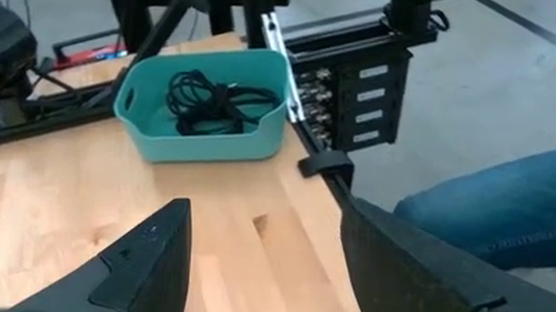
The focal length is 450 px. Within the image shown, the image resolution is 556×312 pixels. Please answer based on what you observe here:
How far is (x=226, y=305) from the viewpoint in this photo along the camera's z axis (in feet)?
1.324

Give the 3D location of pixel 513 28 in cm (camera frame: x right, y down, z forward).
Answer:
(119.1, -65.4, 240.6)

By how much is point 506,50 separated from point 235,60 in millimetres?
2055

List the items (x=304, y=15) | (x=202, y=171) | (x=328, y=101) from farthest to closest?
1. (x=304, y=15)
2. (x=328, y=101)
3. (x=202, y=171)

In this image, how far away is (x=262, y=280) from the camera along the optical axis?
0.423 m

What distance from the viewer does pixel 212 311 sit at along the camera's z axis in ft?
1.313

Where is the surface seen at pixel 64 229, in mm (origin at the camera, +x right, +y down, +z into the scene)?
(-237, 82, 475)

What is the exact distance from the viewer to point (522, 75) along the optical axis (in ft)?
6.839

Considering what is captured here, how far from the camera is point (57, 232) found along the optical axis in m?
0.472

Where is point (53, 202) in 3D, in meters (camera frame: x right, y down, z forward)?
(-0.267, 0.055, 0.506)

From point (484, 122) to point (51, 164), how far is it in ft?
5.628

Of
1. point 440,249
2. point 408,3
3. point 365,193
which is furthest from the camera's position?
point 365,193

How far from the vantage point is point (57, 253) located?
451 mm

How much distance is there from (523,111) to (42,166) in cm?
186.9

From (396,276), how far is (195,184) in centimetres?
45.1

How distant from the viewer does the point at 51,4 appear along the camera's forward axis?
301.3cm

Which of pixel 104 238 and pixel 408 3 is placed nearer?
pixel 104 238

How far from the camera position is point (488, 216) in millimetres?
713

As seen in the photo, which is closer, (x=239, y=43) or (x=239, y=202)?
(x=239, y=202)

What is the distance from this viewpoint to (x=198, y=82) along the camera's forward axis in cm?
55.3

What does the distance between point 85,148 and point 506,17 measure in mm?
2526

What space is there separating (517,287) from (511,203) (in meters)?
0.716

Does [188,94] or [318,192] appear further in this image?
[188,94]
